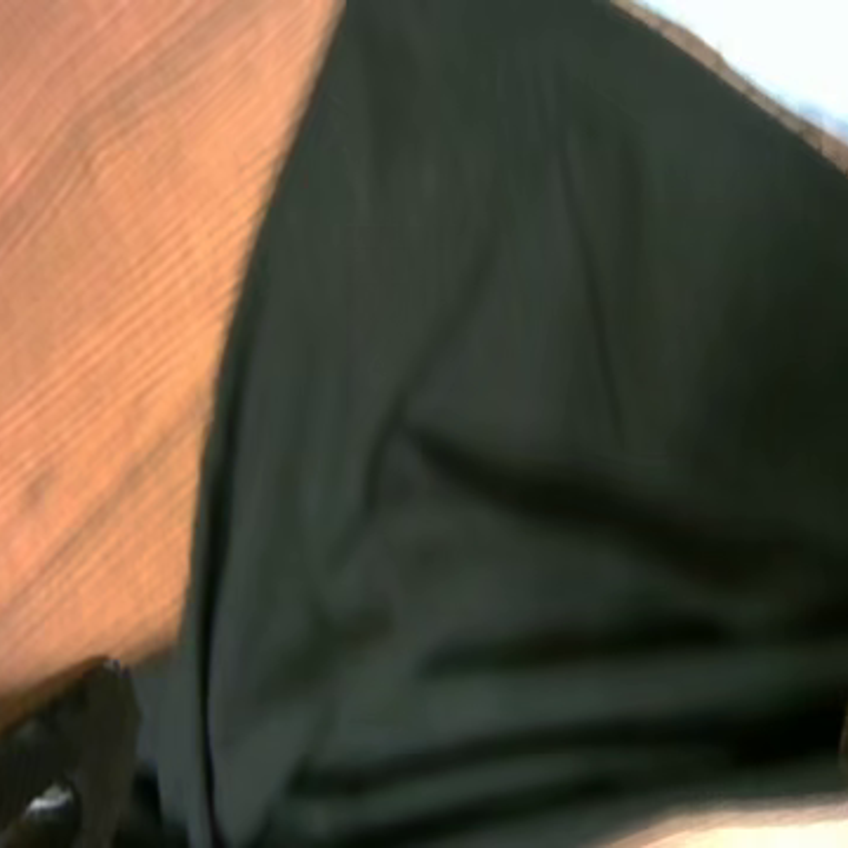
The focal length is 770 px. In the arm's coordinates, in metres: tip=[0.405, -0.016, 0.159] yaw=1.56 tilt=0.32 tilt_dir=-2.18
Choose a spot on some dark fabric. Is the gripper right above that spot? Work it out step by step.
Dark fabric: pixel (656, 460)
Going straight down, the gripper lands at: (626, 404)
Offset right in the image: about 0.010 m
Offset up in the image: about -0.018 m
Image right, in the arm's axes = (cos(yaw), sin(yaw)) = (cos(1.56), sin(1.56)) = (0.011, 1.000)
Image up, in the arm's axes = (-sin(yaw), cos(yaw)) = (-1.000, 0.011)
Move = offset right * image right + offset up * image up = 0.010 * (0.011, 1.000) + (-0.018) * (-1.000, 0.011) = (0.018, 0.010) m
Target = tip + move = (0.405, -0.016) + (0.018, 0.010) = (0.423, -0.006) m
Distance to move = sqrt(0.018^2 + 0.010^2) = 0.021 m
Lined up (within 0.02 m)? 0.021 >= 0.02, so no
